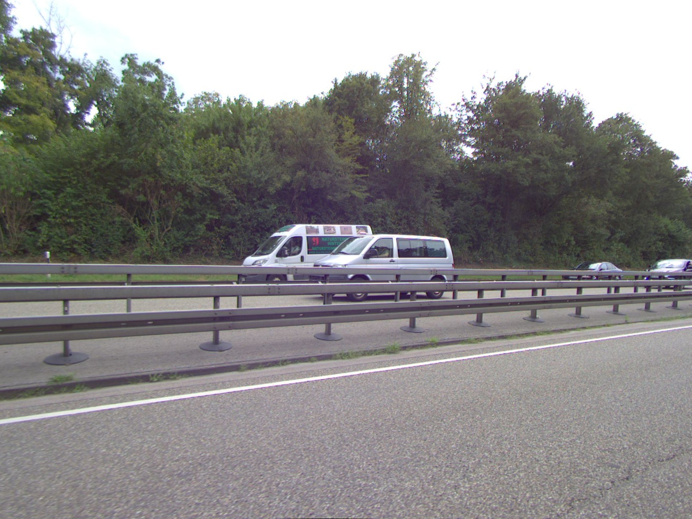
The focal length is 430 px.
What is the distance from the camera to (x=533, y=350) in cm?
726

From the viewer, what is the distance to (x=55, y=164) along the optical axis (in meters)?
19.0

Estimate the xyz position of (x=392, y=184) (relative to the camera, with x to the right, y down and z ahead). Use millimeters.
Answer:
(3379, -5344, 31608)

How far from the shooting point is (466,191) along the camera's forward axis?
1463 inches

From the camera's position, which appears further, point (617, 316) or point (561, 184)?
point (561, 184)

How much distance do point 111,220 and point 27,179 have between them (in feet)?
12.3

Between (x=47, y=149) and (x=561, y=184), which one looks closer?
(x=47, y=149)

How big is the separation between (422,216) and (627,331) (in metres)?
22.4

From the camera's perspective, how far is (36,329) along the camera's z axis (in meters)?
5.00

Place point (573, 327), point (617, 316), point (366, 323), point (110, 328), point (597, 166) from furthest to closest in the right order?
point (597, 166), point (617, 316), point (573, 327), point (366, 323), point (110, 328)

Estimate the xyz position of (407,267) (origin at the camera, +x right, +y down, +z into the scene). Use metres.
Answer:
(1.51, 0.21, 10.62)

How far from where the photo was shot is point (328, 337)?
7335 millimetres

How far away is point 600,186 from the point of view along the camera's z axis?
4140 centimetres

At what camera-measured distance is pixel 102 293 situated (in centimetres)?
563

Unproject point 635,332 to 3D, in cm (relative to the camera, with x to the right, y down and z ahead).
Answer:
(629, 152, 950)

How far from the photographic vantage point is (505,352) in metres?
7.08

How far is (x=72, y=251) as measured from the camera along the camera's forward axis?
64.3 ft

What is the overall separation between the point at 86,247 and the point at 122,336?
54.7ft

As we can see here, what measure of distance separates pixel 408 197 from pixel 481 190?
407 inches

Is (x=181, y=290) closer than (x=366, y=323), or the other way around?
(x=181, y=290)

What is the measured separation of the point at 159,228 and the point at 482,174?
30056 mm

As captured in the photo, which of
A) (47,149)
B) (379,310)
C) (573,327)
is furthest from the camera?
(47,149)

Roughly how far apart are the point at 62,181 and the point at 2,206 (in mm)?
2583
